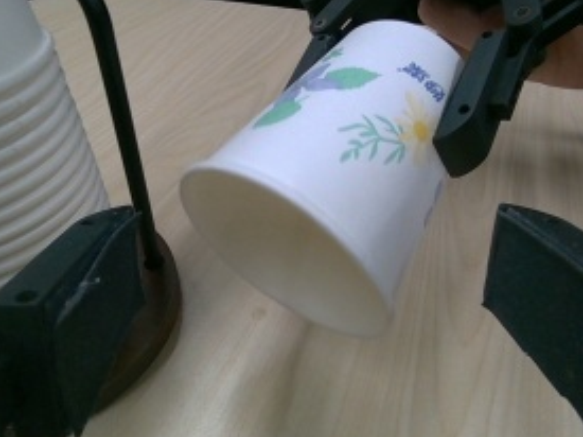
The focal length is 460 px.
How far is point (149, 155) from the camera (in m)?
0.285
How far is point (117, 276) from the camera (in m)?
0.083
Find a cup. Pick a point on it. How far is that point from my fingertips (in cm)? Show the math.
Where the fingertips would meet: at (308, 232), depth ≈ 11.4 cm
Cup: at (308, 198), depth ≈ 10.2 cm
Ahead = object depth - fingertip depth = 10.2 - 11.4 = -1.2 cm
Right of the fingertips ≈ -0.1 cm
Down from the fingertips ≈ -0.8 cm
Total distance = sqrt(ahead^2 + right^2 + down^2) = sqrt((-1.2)^2 + (-0.1)^2 + (-0.8)^2) = 1.4 cm
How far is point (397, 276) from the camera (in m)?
0.117
